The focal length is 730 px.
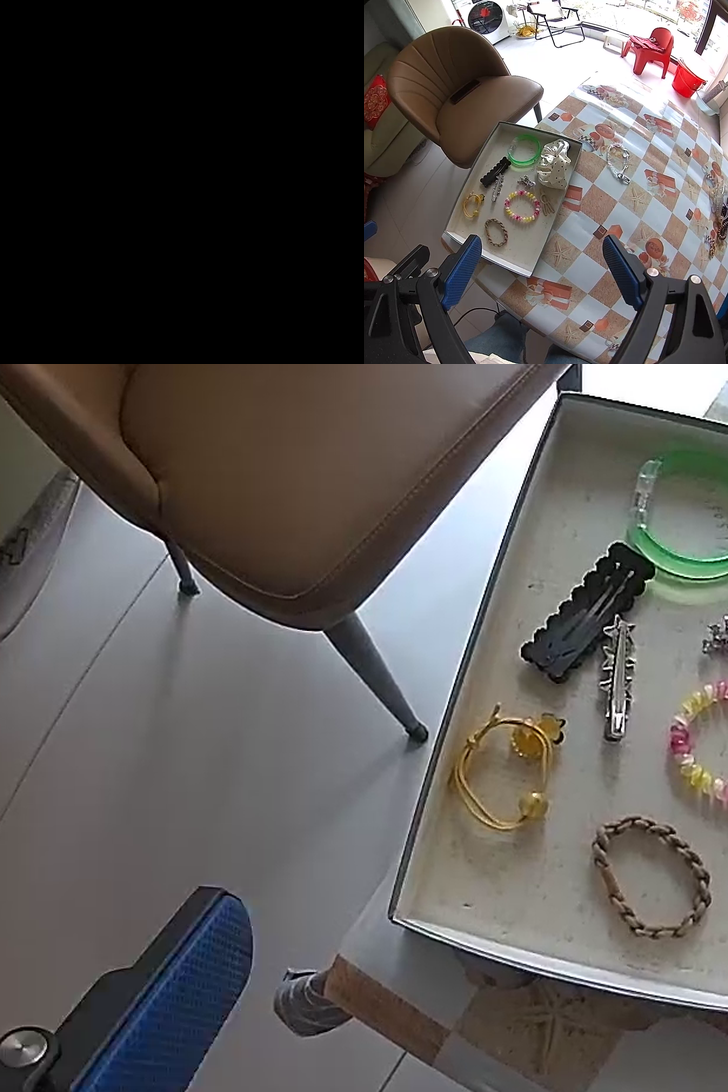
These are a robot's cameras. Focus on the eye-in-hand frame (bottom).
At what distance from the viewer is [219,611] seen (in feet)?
3.655

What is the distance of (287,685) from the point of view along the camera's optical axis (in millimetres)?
1047

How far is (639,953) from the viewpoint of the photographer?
302mm

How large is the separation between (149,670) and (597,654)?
906 millimetres

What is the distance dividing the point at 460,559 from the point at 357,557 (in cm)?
49.5

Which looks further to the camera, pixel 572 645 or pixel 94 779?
pixel 94 779

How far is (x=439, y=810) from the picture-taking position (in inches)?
13.39

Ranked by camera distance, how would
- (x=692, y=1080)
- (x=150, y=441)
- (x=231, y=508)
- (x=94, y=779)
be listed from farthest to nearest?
(x=94, y=779) > (x=150, y=441) > (x=231, y=508) > (x=692, y=1080)

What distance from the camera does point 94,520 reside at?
1.258 metres

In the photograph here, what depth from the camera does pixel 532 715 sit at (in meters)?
0.346

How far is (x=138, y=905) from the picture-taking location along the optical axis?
1019mm

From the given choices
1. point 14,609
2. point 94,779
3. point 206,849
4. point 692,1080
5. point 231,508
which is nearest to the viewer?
point 692,1080

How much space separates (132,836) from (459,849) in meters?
0.824

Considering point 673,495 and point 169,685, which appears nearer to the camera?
point 673,495

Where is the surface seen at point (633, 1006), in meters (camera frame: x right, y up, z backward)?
(0.115, -0.129, -0.295)

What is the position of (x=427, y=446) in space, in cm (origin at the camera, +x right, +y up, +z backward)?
(4.5, 23.1, -56.9)

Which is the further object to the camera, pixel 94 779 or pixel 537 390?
pixel 94 779

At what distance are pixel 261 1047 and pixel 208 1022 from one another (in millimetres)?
899

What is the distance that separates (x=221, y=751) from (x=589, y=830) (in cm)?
78.9

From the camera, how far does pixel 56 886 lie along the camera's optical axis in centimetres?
106.6

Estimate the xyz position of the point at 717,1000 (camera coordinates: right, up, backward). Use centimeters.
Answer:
(14.8, -12.4, -27.5)

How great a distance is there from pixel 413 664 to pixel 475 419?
0.465 meters

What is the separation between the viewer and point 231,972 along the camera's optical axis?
0.114m
